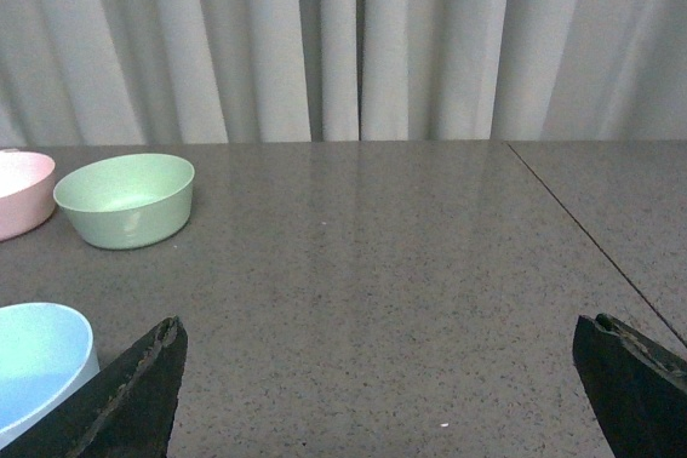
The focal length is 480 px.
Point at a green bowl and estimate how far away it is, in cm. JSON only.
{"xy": [97, 201], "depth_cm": 45.6}
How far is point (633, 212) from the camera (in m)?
0.46
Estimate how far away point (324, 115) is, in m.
0.64
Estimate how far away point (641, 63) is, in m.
0.62
